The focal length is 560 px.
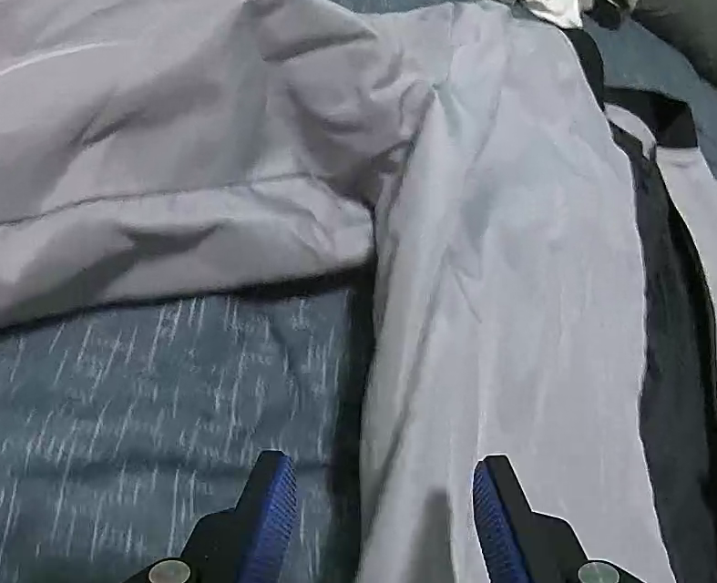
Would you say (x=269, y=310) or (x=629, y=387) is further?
(x=629, y=387)

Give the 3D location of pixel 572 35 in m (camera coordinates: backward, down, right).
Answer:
(-0.404, -0.212, 0.172)

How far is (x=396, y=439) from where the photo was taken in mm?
159

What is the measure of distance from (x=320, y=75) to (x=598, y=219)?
178 mm

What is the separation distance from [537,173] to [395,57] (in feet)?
0.341

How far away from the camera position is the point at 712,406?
0.999 feet

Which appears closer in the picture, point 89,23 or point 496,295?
point 89,23

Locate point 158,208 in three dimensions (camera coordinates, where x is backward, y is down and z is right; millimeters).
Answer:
(-165, -26, -61)

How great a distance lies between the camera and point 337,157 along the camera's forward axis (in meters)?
0.208

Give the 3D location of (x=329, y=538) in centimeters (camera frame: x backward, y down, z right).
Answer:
(-17.0, 8.0, -1.0)

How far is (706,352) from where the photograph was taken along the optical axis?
32.3 cm

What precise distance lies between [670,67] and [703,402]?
678mm

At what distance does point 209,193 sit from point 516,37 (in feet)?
0.906

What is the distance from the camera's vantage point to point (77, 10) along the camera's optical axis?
0.454ft

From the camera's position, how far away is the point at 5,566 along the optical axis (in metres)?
0.118

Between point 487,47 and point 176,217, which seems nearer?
point 176,217

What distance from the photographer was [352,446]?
19.2 cm

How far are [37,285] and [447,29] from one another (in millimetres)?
245

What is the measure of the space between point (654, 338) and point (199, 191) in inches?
10.33

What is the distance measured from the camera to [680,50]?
815 millimetres

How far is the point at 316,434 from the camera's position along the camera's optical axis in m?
0.189

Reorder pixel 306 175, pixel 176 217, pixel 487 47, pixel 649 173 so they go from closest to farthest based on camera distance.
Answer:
pixel 176 217 < pixel 306 175 < pixel 487 47 < pixel 649 173

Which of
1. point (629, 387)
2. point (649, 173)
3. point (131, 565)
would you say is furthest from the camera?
point (649, 173)
